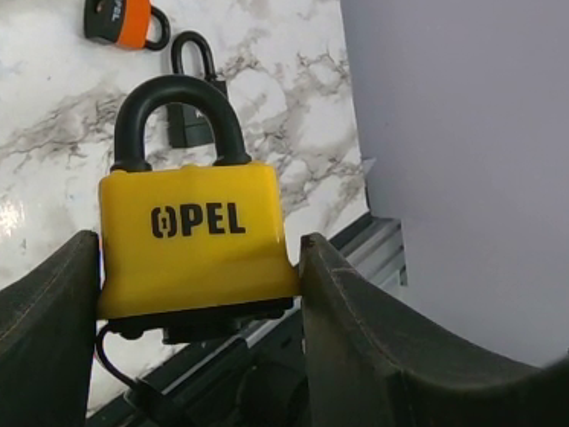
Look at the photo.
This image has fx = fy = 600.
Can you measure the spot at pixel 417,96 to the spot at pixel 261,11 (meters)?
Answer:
roughly 0.232 m
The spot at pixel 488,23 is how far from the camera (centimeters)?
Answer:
roughly 61.0 cm
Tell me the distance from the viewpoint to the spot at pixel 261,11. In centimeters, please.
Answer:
roughly 53.4 cm
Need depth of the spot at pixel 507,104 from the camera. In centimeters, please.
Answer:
roughly 63.3 cm
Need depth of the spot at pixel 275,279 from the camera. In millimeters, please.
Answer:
roughly 139 mm
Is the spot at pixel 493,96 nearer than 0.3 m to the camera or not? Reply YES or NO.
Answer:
NO
